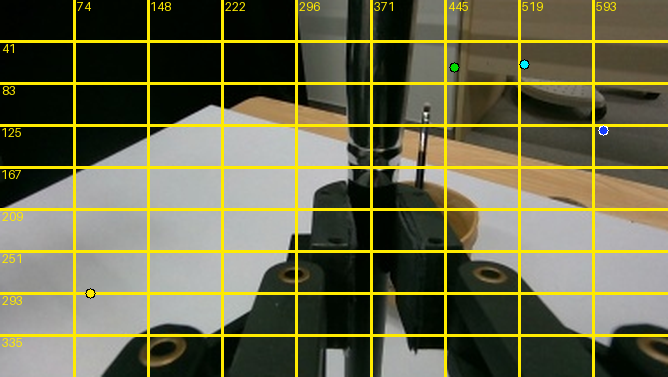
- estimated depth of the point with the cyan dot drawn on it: 131.7 cm.
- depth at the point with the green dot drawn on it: 142.8 cm.
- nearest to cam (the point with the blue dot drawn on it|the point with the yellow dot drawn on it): The point with the yellow dot drawn on it.
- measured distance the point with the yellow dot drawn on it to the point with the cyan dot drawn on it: 141.6 cm.
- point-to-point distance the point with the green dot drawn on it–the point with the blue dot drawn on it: 71.2 cm.
